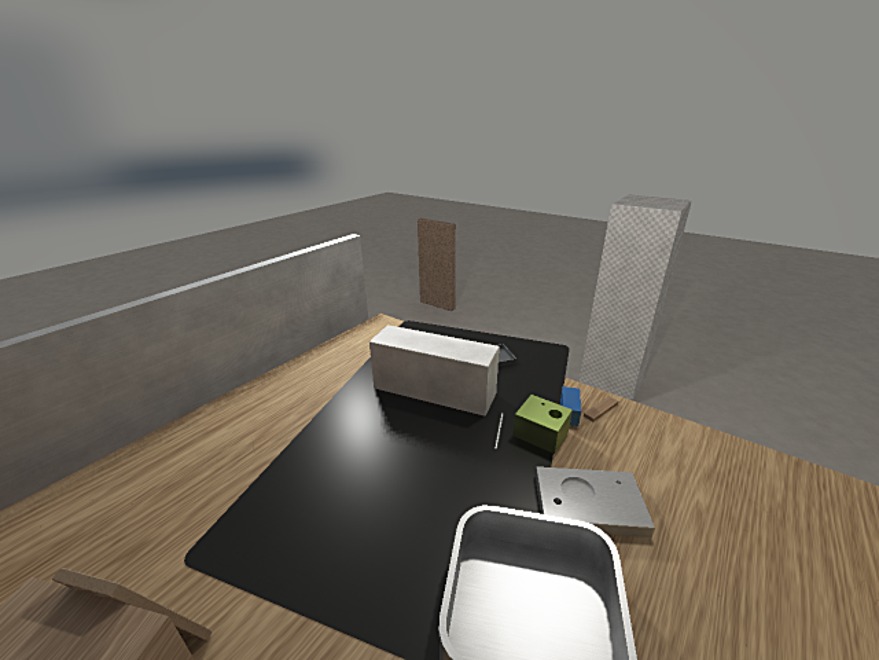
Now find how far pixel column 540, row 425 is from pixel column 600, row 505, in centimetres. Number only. 11.9
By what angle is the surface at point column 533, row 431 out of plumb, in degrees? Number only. 1
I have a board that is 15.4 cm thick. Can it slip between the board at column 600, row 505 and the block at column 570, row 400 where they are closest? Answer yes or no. No.
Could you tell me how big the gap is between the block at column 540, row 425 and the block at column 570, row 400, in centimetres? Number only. 0.9
